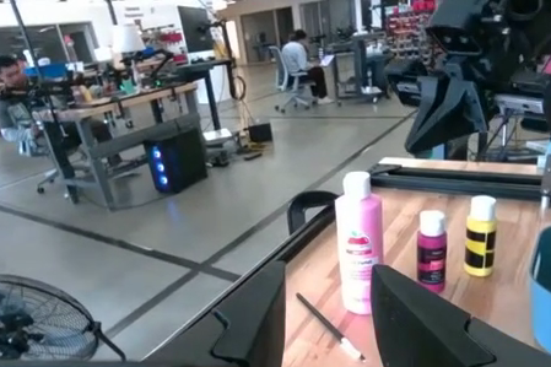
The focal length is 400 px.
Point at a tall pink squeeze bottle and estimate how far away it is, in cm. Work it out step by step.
Pixel: (357, 205)
Endpoints: (337, 244), (381, 241)
Size in the image = √((381 − 337)² + (244 − 241)²) = 44 px
True size ≈ 4.7 cm
Distance = focal length × true size / size in the image = 400 × 4.7 / 44 = 42.7 cm
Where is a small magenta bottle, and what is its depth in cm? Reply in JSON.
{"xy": [431, 238], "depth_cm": 45.1}
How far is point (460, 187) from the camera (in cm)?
73.0
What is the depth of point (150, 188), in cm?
370.0
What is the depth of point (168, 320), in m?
1.878
